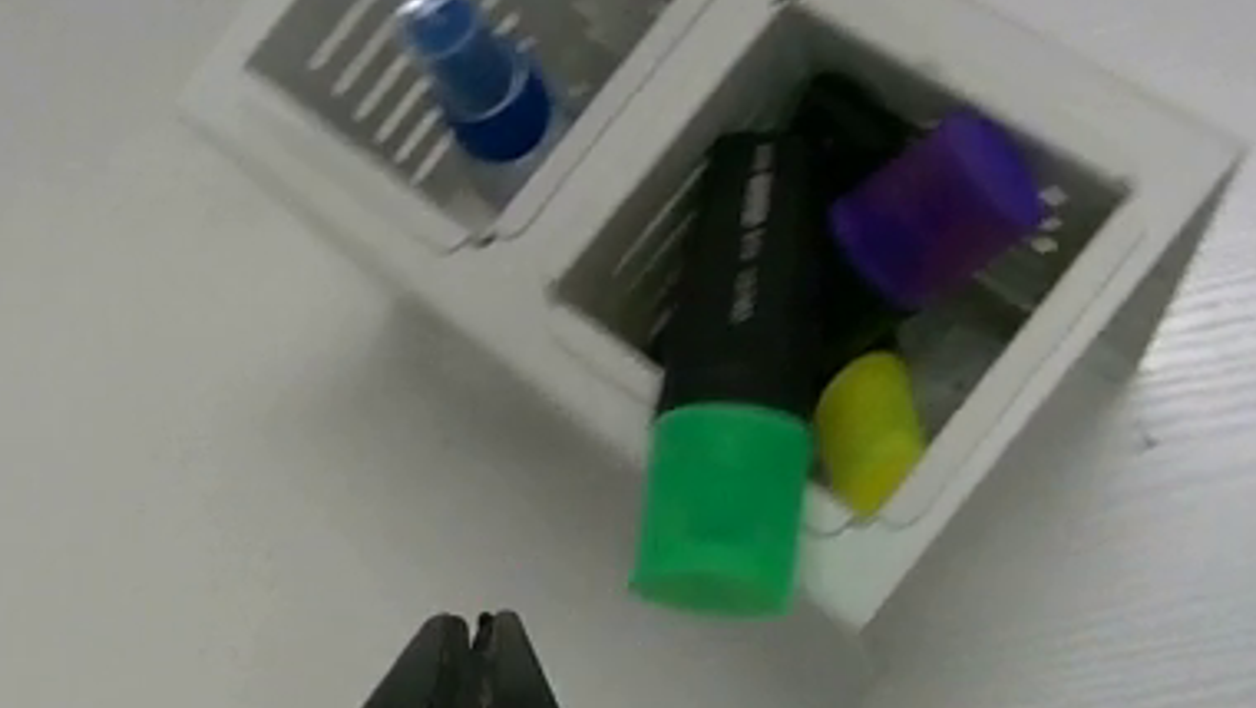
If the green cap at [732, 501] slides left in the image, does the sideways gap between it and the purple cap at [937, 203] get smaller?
no
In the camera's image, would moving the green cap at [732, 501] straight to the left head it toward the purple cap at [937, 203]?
no
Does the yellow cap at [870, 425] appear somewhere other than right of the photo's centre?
no
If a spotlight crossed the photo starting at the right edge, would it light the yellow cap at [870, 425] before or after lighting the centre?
before
